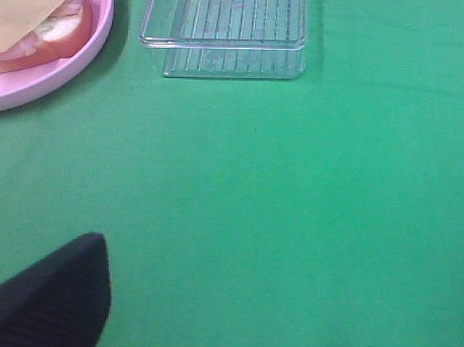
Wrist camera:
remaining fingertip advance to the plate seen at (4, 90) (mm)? 306 millimetres.
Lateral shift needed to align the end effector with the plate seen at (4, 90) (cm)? Left by 23.4 centimetres.
